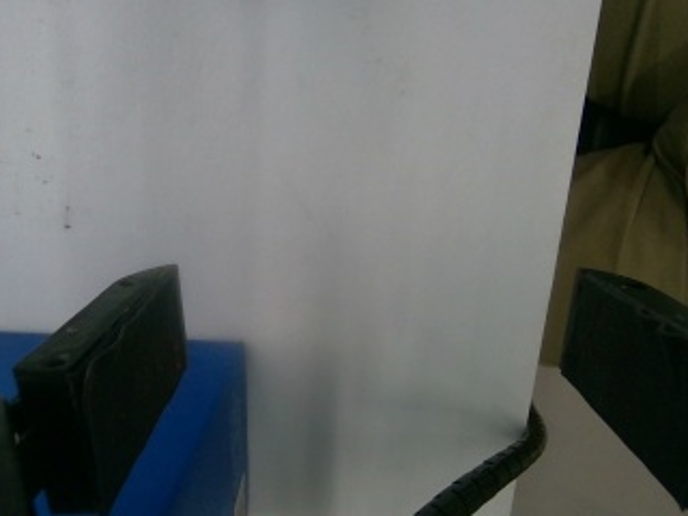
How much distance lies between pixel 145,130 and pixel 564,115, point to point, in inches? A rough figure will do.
about 7 in
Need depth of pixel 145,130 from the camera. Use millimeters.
about 197 mm
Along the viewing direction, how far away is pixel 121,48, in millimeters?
about 190 mm
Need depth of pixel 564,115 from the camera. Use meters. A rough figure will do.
about 0.20 m
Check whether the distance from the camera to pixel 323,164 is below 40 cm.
yep
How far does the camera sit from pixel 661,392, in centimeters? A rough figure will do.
about 7 cm
